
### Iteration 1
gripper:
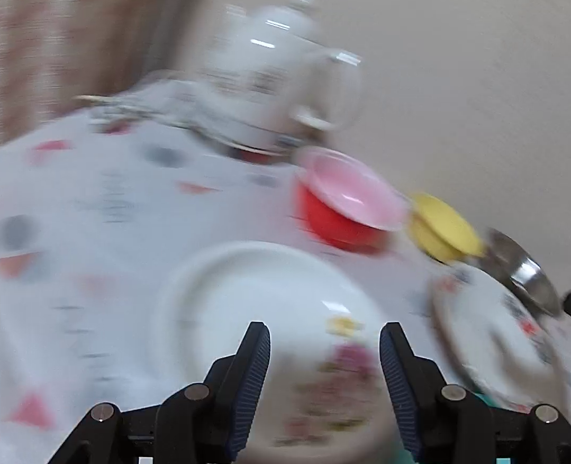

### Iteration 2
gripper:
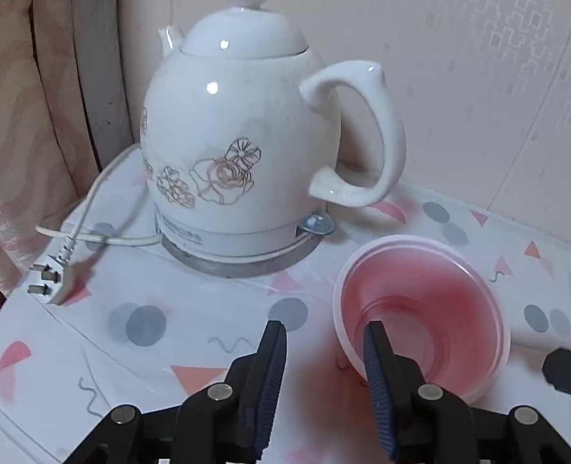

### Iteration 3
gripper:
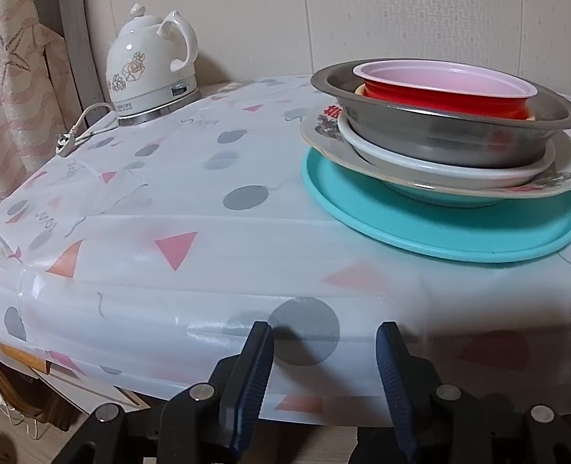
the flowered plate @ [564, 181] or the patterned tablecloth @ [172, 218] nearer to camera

flowered plate

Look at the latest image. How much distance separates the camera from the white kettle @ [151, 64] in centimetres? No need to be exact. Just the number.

41

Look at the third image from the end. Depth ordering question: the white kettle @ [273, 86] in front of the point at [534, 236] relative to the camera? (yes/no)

yes

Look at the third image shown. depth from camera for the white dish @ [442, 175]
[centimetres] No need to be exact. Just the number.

14

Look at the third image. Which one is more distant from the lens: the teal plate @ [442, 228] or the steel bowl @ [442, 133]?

teal plate

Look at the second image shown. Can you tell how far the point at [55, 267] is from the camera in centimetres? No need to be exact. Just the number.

20

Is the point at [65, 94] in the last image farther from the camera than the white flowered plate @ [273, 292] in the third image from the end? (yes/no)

yes

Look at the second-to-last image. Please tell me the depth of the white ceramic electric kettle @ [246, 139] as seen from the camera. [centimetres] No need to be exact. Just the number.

17

